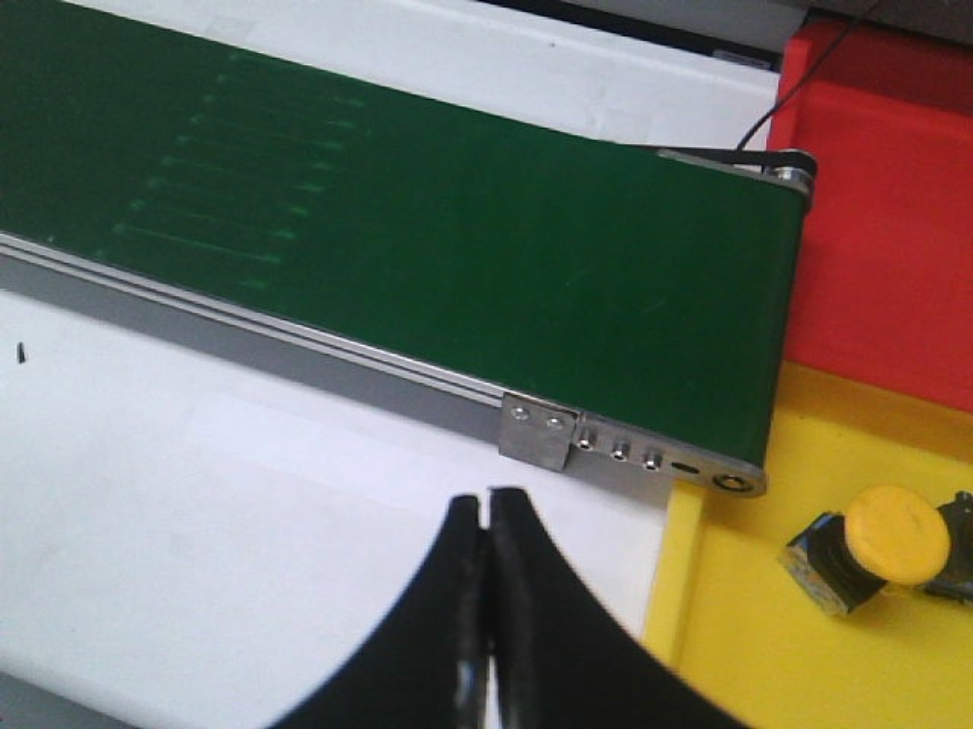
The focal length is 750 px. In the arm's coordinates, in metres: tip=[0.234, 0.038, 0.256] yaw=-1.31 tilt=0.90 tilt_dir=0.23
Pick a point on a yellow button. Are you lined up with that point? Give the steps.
Yellow button: at (893, 536)
Where the gripper would land if lowered vertically: (481, 713)
Error right in the picture: about 0.156 m
Error up in the picture: about 0.053 m
Picture right, in the arm's axes = (cos(yaw), sin(yaw)) = (cos(-1.31), sin(-1.31)) = (0.258, -0.966)
Picture up, in the arm's axes = (-sin(yaw), cos(yaw)) = (0.966, 0.258)
Move = error right * picture right + error up * picture up = 0.156 * (0.258, -0.966) + 0.053 * (0.966, 0.258) = (0.091, -0.137) m
New position = tip + move = (0.234, 0.038) + (0.091, -0.137) = (0.325, -0.099) m
Length of the move = sqrt(0.091^2 + (-0.137)^2) = 0.164 m
Lined up (within 0.02 m)? 0.164 >= 0.02, so no
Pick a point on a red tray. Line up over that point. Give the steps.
Red tray: at (882, 230)
Where the gripper would land if lowered vertically: (481, 713)
Error right in the picture: about 0.240 m
Error up in the picture: about 0.257 m
Picture right, in the arm's axes = (cos(yaw), sin(yaw)) = (cos(-1.31), sin(-1.31)) = (0.258, -0.966)
Picture up, in the arm's axes = (-sin(yaw), cos(yaw)) = (0.966, 0.258)
Move = error right * picture right + error up * picture up = 0.240 * (0.258, -0.966) + 0.257 * (0.966, 0.258) = (0.310, -0.166) m
New position = tip + move = (0.234, 0.038) + (0.310, -0.166) = (0.544, -0.128) m
Length of the move = sqrt(0.310^2 + (-0.166)^2) = 0.352 m
Lined up to begin with (within 0.02 m)? 0.352 >= 0.02, so no
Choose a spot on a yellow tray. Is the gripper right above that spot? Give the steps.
Yellow tray: at (760, 669)
Where the gripper would land if lowered vertically: (481, 713)
Error right in the picture: about 0.123 m
Error up in the picture: about 0.017 m
Picture right, in the arm's axes = (cos(yaw), sin(yaw)) = (cos(-1.31), sin(-1.31)) = (0.258, -0.966)
Picture up, in the arm's axes = (-sin(yaw), cos(yaw)) = (0.966, 0.258)
Move = error right * picture right + error up * picture up = 0.123 * (0.258, -0.966) + 0.017 * (0.966, 0.258) = (0.048, -0.114) m
New position = tip + move = (0.234, 0.038) + (0.048, -0.114) = (0.282, -0.076) m
Length of the move = sqrt(0.048^2 + (-0.114)^2) = 0.124 m
Lined up (within 0.02 m)? 0.124 >= 0.02, so no
